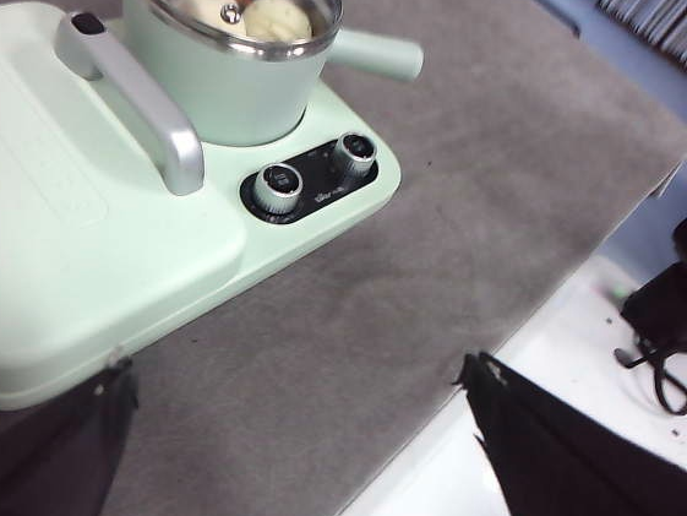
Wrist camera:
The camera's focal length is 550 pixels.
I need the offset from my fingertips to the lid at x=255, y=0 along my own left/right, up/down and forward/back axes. To touch the lid at x=255, y=0, the robot must shift its gripper 1in left, 4in up and 12in forward.
